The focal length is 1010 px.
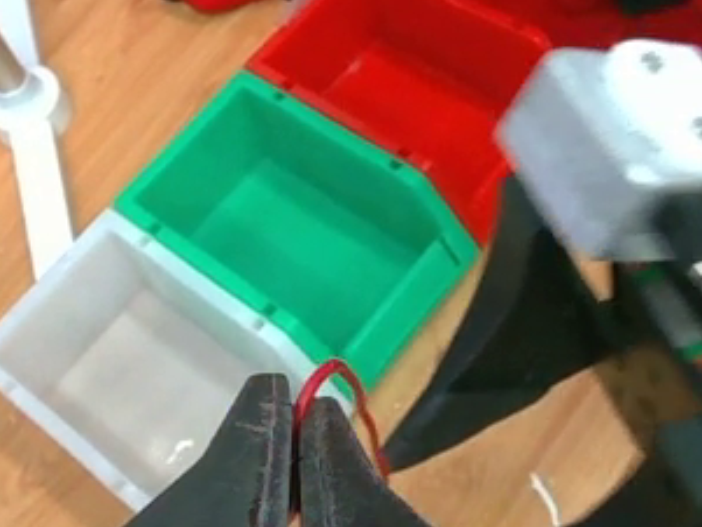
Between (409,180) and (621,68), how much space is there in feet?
1.230

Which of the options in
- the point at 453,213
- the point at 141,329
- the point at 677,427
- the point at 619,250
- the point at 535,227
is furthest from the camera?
the point at 141,329

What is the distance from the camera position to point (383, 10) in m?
0.686

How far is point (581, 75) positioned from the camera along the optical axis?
20.3 cm

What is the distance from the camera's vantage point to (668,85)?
8.13 inches

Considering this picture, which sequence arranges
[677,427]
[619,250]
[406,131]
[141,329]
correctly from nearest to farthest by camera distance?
[619,250]
[677,427]
[141,329]
[406,131]

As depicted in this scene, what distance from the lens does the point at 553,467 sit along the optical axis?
57.1 centimetres

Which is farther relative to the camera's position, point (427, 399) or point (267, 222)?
point (267, 222)

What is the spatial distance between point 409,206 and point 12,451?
0.286 meters

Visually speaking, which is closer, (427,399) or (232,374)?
(427,399)

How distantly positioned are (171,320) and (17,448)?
0.405 ft

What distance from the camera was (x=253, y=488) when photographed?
0.324ft

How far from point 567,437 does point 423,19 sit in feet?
0.931

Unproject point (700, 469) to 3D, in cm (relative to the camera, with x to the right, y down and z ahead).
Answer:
(7.6, 4.5, 22.3)

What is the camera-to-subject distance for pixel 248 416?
12.4cm

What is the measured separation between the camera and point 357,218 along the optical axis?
0.656m

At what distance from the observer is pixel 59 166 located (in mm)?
683

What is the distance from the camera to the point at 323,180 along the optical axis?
0.650 meters

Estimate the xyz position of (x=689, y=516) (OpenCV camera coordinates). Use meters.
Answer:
(0.076, 0.057, 0.229)

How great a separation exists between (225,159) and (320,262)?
3.55 inches

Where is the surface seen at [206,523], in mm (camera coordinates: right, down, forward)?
(-13, 23, 90)

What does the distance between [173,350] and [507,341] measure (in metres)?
0.368
